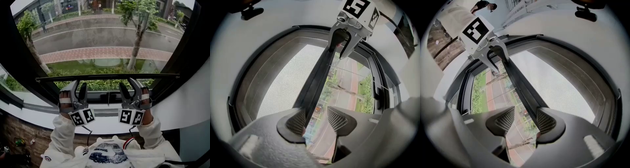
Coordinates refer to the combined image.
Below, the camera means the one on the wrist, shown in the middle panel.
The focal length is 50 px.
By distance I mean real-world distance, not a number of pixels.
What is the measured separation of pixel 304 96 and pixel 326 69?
84 mm

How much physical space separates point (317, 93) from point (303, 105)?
0.038 meters

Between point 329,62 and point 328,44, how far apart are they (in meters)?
0.087

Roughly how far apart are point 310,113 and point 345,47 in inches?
7.70

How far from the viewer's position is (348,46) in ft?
0.352

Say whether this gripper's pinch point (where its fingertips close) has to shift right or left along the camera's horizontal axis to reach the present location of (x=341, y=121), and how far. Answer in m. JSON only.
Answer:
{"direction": "right", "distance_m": 0.029}

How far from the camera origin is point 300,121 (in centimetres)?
6.8

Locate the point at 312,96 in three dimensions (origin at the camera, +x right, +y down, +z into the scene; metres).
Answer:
(-0.007, 0.029, 0.101)

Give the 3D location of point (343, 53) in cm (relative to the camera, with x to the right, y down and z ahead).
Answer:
(8.6, -9.0, 12.7)

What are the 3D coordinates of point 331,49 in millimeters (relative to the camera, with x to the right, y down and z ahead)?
(55, -115, 149)

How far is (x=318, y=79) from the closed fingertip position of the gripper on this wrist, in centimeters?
6.2

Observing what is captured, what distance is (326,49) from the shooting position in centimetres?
14.1

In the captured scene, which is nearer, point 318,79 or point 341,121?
point 341,121

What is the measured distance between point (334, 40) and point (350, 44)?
68mm

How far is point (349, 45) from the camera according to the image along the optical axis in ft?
0.343

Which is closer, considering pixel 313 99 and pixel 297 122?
pixel 297 122

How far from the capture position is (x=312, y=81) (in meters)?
0.108

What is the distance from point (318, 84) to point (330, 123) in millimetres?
88

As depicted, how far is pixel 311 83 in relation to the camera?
0.106 m

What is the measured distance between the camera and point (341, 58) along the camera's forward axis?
140 mm

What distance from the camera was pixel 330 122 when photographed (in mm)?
85

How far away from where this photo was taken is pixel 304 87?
0.334 feet

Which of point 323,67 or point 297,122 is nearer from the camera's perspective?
point 297,122

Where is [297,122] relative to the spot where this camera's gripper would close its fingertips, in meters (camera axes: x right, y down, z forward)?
(-0.035, 0.006, -0.050)
